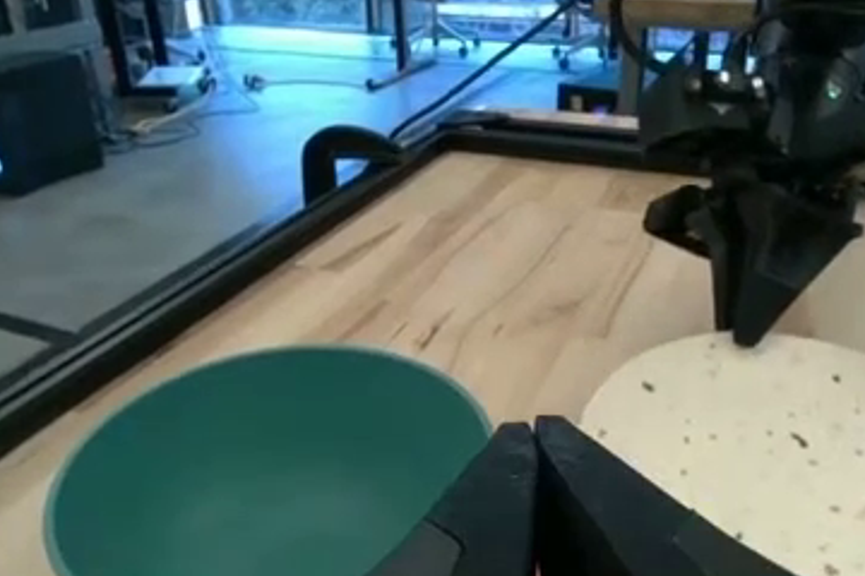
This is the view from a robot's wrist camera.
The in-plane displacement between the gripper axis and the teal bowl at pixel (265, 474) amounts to 9 cm to the left and 12 cm down.
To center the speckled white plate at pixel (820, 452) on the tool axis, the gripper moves 15 cm to the right and 12 cm down.
